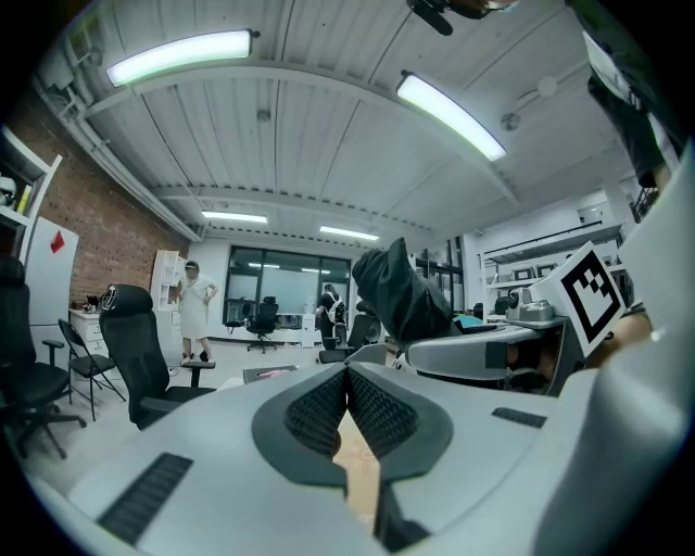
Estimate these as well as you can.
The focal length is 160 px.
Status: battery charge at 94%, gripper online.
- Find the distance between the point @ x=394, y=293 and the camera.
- 0.15 m.
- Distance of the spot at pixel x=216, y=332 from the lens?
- 3.38 m.
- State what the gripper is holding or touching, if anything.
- Nothing that can be seen
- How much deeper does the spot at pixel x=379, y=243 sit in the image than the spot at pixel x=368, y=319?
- 2.42 m.
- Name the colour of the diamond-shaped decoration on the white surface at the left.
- The diamond-shaped decoration is red.
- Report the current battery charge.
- The battery charge is 94%.
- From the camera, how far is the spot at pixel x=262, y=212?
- 3.06 m.
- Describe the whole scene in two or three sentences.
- A wide fisheye view shows a bright office or workshop with a white ribbed ceiling, long light fixtures and a brick wall on the left. Several black office chairs stand around the room, and a person in light clothing stands near the brick wall while another is by the windows at the back. Pale gripper parts with dark textured fingers fill the foreground, and a black-and-white square marker is visible on the right.
